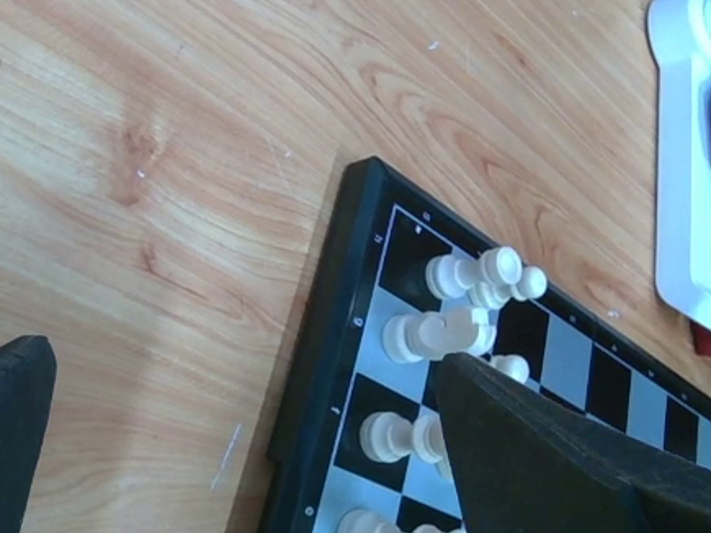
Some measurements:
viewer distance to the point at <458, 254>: 27.9 cm
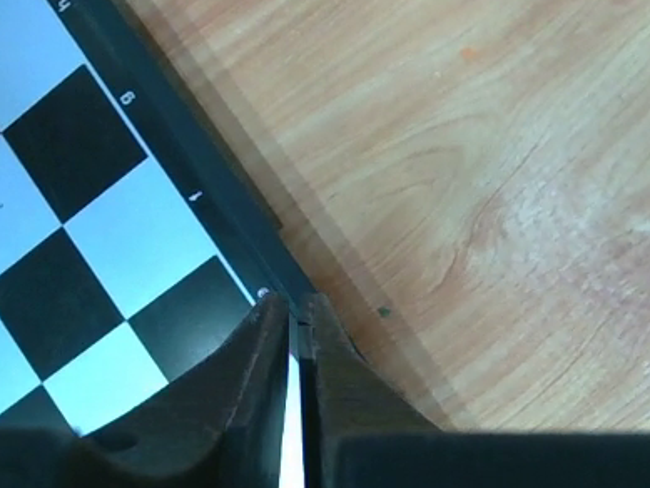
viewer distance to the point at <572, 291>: 19.1 cm
